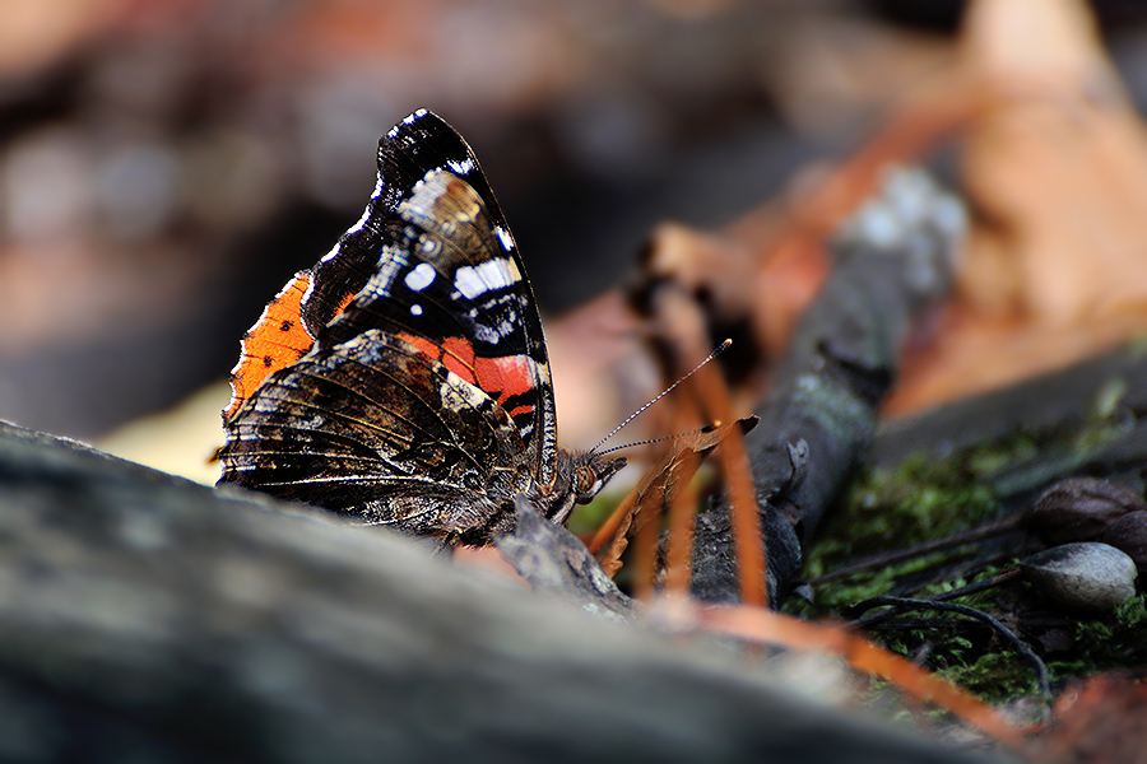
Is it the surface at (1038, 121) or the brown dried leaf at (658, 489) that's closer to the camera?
brown dried leaf at (658, 489)

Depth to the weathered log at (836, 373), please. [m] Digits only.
0.105

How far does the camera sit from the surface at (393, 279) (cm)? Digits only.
9.6

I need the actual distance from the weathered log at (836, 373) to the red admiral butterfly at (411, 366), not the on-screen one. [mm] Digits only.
39

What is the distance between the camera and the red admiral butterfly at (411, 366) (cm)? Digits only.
9.6

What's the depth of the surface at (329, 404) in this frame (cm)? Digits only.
9.5

